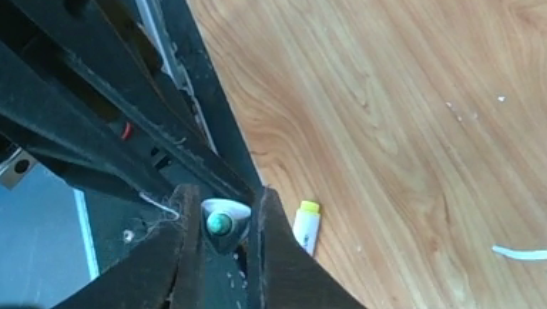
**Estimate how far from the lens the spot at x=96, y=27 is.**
17.6 cm.

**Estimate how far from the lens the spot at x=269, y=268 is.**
9.3 cm.

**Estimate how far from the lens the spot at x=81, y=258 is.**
46.4 cm.

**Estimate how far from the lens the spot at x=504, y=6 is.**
30.3 cm.

